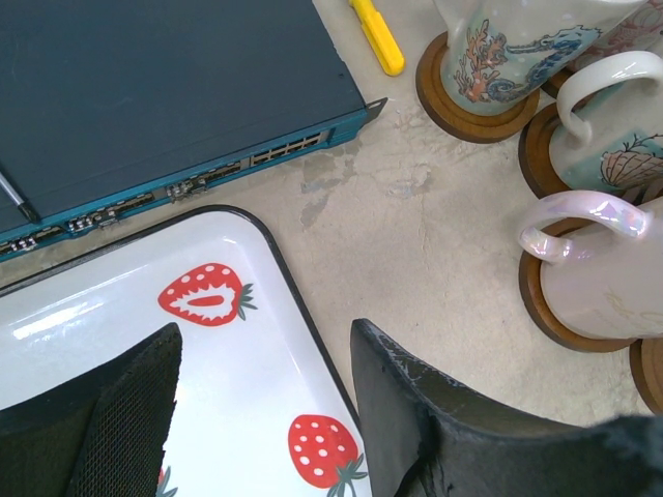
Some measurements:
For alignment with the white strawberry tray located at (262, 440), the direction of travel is left.
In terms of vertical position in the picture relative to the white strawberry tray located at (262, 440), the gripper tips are further up.
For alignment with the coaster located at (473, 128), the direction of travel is right.
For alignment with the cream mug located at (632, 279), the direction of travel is right.
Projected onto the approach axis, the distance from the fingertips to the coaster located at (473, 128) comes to 25 cm.
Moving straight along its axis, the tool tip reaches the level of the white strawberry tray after 3 cm.
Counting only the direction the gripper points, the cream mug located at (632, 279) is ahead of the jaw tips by 9 cm.
